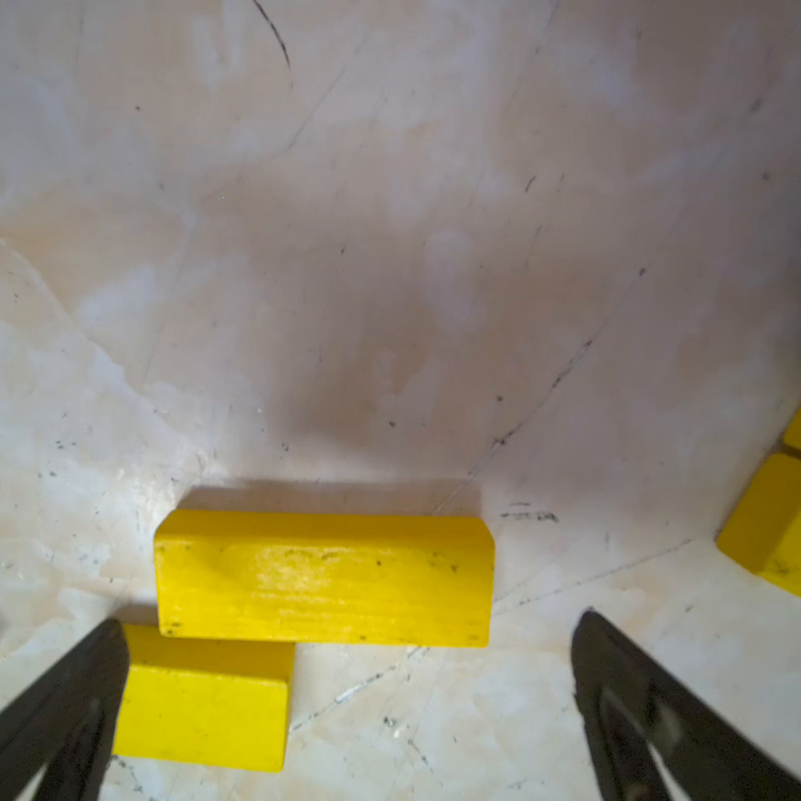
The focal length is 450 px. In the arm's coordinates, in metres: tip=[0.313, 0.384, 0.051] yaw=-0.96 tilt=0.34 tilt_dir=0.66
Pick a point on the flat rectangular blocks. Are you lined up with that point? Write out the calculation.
Flat rectangular blocks: at (323, 579)
Where the gripper would land: (340, 587)
Offset right in the picture ≈ -0.004 m
Offset up in the picture ≈ 0.001 m
Picture right, in the arm's axes = (cos(yaw), sin(yaw)) = (cos(-0.96), sin(-0.96)) = (0.574, -0.819)
Picture up, in the arm's axes = (-sin(yaw), cos(yaw)) = (0.819, 0.574)
Move = offset right × picture right + offset up × picture up = -0.004 × (0.574, -0.819) + 0.001 × (0.819, 0.574) = (-0.001, 0.004) m
Target = tip + move = (0.313, 0.384) + (-0.001, 0.004) = (0.312, 0.388) m
Length of the move = √((-0.001)² + 0.004²) = 0.004 m
Lined up (within 0.02 m)? 0.004 < 0.02, so yes
